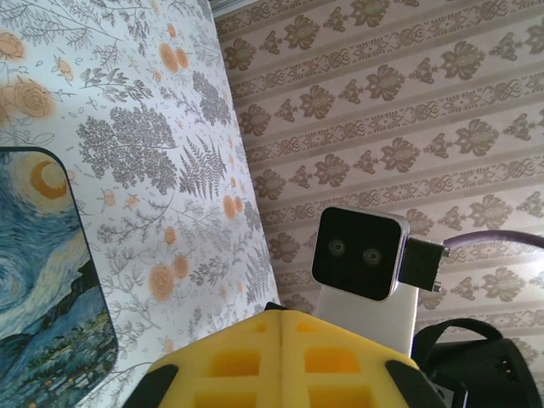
- Could you check which is nearer to the camera, the surface at (82, 351) or the surface at (141, 382)?
- the surface at (141, 382)
- Estimate, in the real 3D scene, the distance from the surface at (402, 265) to the surface at (296, 328). (in centimetres)
- 9.7 cm
- Please identify which of the surface at (296, 328) and the surface at (402, 265) is nearest the camera.
- the surface at (296, 328)
- Does the surface at (208, 240) or the surface at (435, 338) sit farther from the camera?
- the surface at (208, 240)
- What's the range from the camera to the surface at (294, 67)? (in centimetres)
- 67.4 cm
